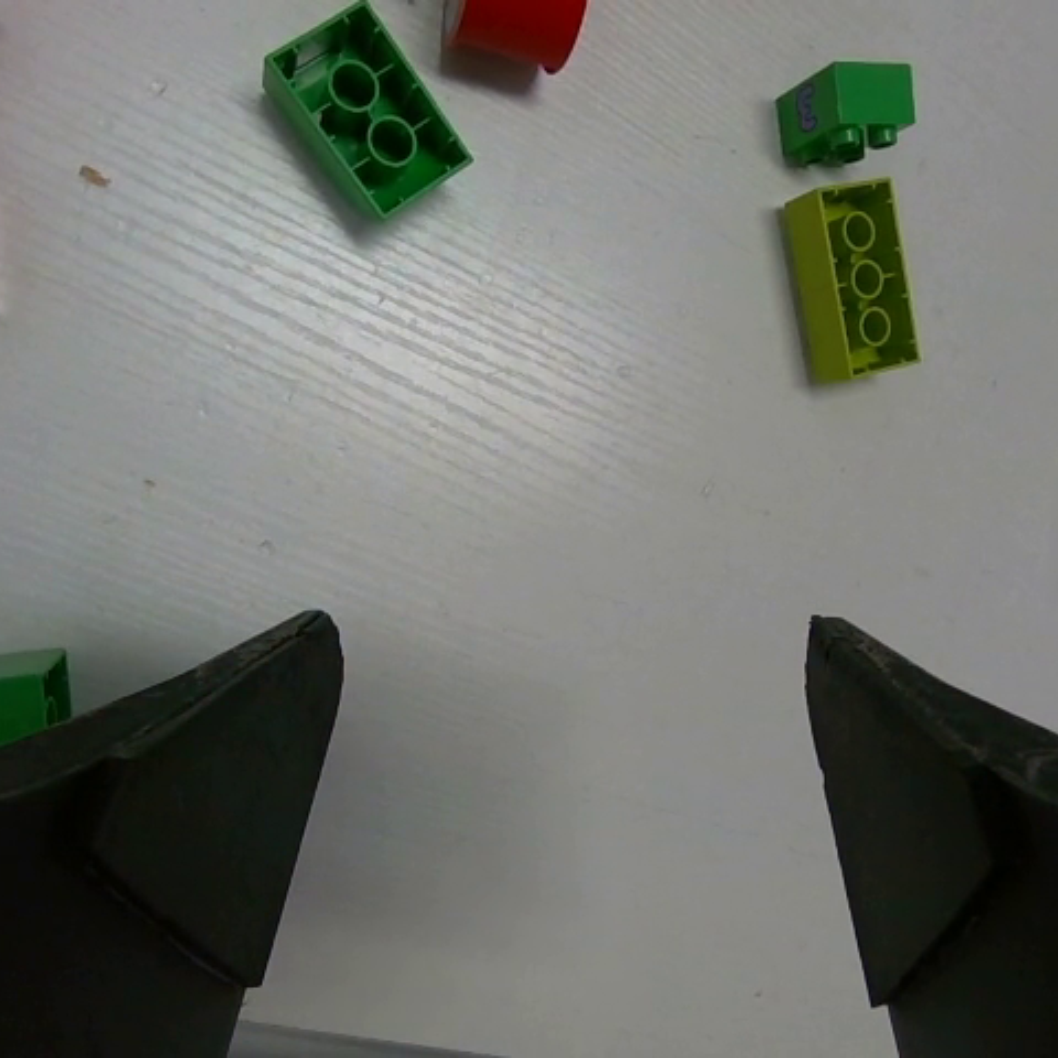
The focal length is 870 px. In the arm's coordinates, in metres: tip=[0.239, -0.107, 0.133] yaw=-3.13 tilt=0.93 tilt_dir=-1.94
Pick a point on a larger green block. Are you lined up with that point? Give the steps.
Larger green block: at (366, 139)
Where the gripper would land if lowered straight down: (405, 577)
Offset right in the picture ~ -0.015 m
Offset up in the picture ~ 0.118 m
Picture right, in the arm's axes = (cos(yaw), sin(yaw)) = (cos(-3.13), sin(-3.13)) = (-1.000, -0.012)
Picture up, in the arm's axes = (-sin(yaw), cos(yaw)) = (0.012, -1.000)
Move = offset right * picture right + offset up * picture up = -0.015 * (-1.000, -0.012) + 0.118 * (0.012, -1.000) = (0.016, -0.118) m
Goal = tip + move = (0.239, -0.107) + (0.016, -0.118) = (0.255, -0.225) m
Distance to move = sqrt(0.016**2 + (-0.118)**2) = 0.119 m
Lined up (within 0.02 m)? 0.119 >= 0.02, so no
